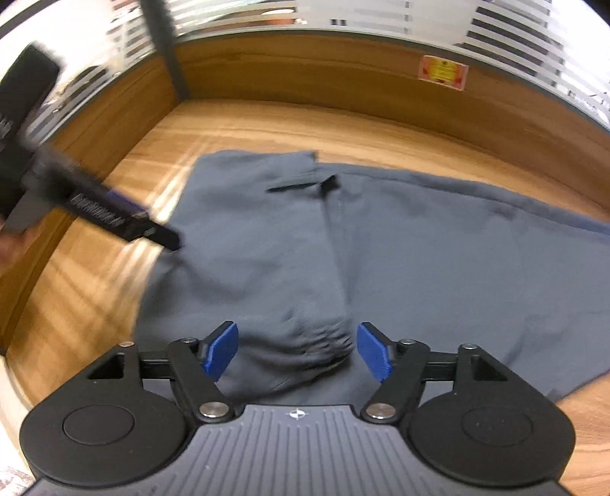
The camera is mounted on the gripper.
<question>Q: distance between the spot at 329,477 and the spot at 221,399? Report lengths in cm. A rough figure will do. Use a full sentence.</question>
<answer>Measured in 3D, the distance from the spot at 329,477 to the spot at 221,399 is 3 centimeters.</answer>
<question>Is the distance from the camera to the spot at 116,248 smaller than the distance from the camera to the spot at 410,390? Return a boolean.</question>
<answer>false</answer>
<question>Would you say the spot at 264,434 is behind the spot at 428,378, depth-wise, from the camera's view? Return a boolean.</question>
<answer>false</answer>
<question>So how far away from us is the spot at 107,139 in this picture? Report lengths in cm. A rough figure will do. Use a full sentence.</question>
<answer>In camera coordinates, the spot at 107,139 has a depth of 36 centimeters.</answer>
